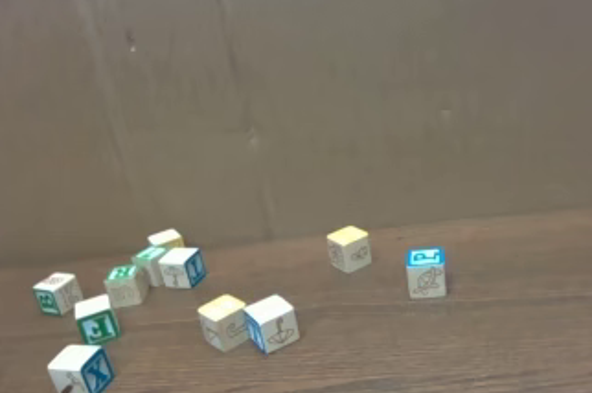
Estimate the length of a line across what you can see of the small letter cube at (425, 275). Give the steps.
True size ≈ 3.9 cm
Endpoints: (424, 248), (427, 296)
Apparent size = √((427 − 424)² + (296 − 248)²) = 48 px
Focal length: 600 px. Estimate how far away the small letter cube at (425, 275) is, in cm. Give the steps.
Distance from the camera = focal length × true size ÷ apparent size = 600 × 3.9 ÷ 48 = 48.8 cm
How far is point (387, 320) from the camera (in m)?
0.470
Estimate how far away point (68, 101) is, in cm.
62.9
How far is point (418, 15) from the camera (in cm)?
53.6
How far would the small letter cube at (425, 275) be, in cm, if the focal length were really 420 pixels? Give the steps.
Distance from the camera = focal length × true size ÷ apparent size = 420 × 3.9 ÷ 48 = 34.1 cm
